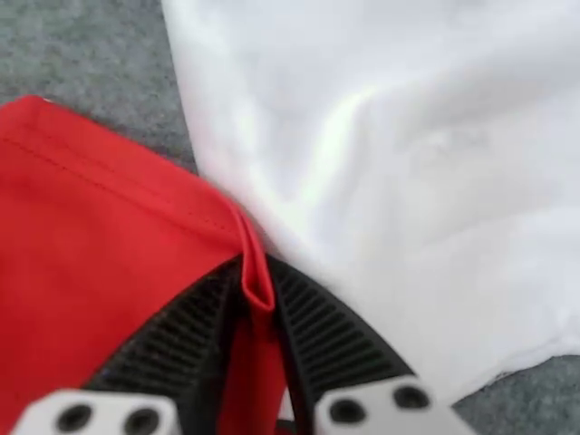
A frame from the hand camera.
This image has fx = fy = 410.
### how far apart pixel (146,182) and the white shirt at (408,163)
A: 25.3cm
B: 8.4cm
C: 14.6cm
B

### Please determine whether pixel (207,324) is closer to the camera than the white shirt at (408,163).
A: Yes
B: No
A

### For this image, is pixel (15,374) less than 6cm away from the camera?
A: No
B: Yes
A

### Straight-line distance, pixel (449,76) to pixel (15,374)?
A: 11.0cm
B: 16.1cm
B

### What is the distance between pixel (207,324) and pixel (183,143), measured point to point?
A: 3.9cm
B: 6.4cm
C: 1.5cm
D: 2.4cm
B

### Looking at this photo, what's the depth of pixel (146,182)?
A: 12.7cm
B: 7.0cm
A

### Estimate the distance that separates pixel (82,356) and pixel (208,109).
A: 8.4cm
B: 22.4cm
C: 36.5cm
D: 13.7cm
A

